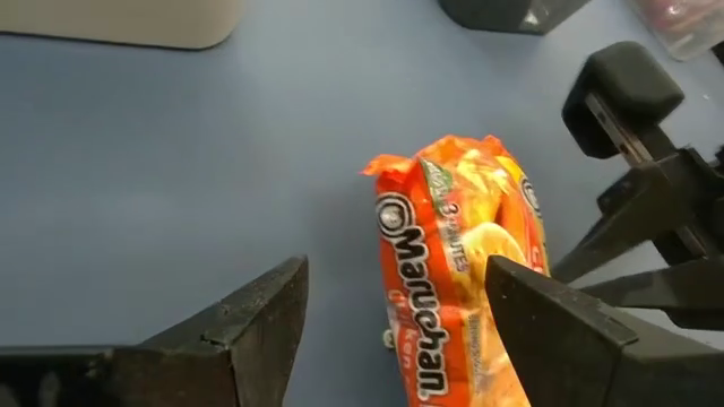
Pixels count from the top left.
How far should you strafe to line up with the packet located at (459, 271)? I need it in cm. Use signs: + is right.
+1.8
In this picture, how far from the camera is the packet located at (459, 271)? I need it in cm.
10.9
